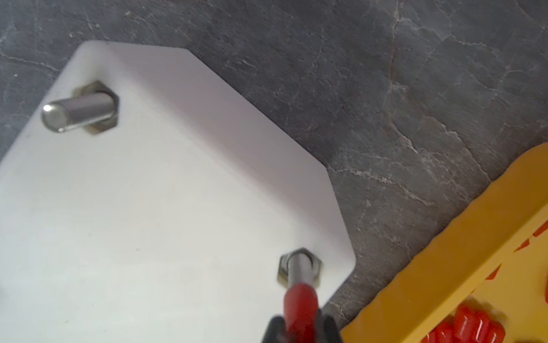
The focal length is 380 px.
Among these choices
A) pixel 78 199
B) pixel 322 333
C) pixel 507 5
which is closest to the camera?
pixel 322 333

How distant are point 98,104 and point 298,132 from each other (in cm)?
13.5

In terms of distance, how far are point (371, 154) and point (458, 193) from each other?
0.060 m

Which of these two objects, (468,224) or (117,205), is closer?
(117,205)

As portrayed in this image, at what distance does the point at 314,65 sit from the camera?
21.8cm

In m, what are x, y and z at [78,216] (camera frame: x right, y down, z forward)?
(-0.060, 0.012, 0.125)

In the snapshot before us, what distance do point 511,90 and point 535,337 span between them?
154 mm

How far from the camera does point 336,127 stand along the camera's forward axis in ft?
0.743

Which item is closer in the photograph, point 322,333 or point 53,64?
point 322,333

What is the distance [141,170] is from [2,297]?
0.061 meters

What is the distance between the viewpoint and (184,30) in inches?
8.48

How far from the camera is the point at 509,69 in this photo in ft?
0.703

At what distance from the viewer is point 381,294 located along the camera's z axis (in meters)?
0.244

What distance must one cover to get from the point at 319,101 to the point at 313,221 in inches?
4.32

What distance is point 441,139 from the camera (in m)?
0.226

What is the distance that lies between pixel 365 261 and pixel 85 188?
0.580 feet

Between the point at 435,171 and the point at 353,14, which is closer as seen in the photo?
the point at 353,14

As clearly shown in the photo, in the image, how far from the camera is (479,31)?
209 millimetres

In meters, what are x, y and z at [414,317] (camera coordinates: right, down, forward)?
(0.069, 0.065, 0.192)

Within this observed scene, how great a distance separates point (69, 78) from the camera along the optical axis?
4.50 inches

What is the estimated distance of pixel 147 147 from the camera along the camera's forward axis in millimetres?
119

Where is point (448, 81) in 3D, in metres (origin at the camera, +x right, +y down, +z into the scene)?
(0.104, -0.050, 0.217)

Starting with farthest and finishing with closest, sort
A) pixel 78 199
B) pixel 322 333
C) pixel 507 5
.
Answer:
pixel 507 5 > pixel 78 199 > pixel 322 333
